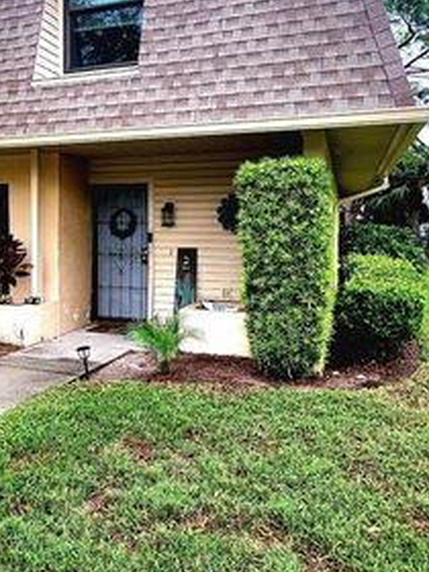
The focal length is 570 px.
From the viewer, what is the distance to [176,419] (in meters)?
4.89

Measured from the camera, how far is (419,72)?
80.8 feet

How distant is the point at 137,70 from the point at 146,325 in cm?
320

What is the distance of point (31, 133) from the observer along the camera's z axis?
23.6 feet

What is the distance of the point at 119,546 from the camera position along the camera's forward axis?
3064 mm

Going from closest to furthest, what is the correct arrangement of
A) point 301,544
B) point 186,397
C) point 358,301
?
point 301,544
point 186,397
point 358,301

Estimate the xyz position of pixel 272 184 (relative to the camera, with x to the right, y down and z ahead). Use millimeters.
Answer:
(580, -1067, 5915)

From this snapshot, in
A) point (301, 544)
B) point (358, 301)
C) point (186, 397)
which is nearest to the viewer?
point (301, 544)

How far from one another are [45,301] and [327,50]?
4.89 metres

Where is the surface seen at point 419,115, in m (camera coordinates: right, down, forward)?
(1.92, -1.64, 5.50)

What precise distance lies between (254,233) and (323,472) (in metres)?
2.71

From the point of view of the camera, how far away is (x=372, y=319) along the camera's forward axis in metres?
7.08

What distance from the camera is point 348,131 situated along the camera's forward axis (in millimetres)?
6372

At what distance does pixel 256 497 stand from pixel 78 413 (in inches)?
76.6

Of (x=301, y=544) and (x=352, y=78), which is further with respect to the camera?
(x=352, y=78)

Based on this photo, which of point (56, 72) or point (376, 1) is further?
point (56, 72)

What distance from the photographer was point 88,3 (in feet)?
25.3

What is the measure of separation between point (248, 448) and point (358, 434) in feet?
3.07

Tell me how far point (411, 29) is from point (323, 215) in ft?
71.6

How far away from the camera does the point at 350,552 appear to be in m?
3.14

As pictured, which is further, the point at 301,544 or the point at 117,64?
the point at 117,64

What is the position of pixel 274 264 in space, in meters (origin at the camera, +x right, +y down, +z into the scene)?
(0.60, -0.25, 6.01)

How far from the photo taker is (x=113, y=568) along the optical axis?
287cm
